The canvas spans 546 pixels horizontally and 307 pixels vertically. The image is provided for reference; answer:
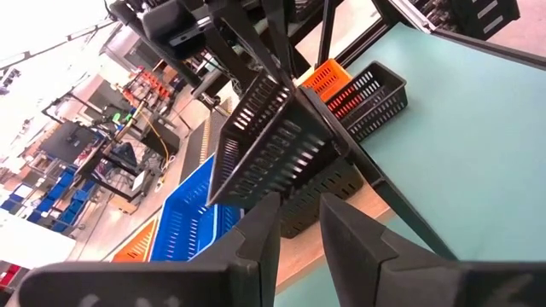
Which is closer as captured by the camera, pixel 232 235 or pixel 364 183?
pixel 232 235

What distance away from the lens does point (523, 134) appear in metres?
0.316

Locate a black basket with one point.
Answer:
(314, 195)

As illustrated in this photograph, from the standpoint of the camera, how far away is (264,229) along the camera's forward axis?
74 millimetres

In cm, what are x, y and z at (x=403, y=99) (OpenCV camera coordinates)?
(21.3, -9.4, 45.5)

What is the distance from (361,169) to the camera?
212mm

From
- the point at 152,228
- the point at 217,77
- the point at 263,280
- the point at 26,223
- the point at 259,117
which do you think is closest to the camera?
the point at 263,280

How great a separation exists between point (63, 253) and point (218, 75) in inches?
198.31

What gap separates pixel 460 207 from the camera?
0.317 meters

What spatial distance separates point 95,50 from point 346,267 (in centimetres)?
541.7

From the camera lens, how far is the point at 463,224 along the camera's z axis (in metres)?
0.304

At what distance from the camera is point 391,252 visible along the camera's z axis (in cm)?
6.1

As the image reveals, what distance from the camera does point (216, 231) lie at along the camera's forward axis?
24.3cm

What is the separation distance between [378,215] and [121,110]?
203.00 inches

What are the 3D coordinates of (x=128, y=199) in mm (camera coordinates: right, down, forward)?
(-2195, 657, 4099)

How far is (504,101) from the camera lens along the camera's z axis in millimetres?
354

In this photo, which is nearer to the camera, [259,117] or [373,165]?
[373,165]

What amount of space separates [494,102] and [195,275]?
45.3 centimetres
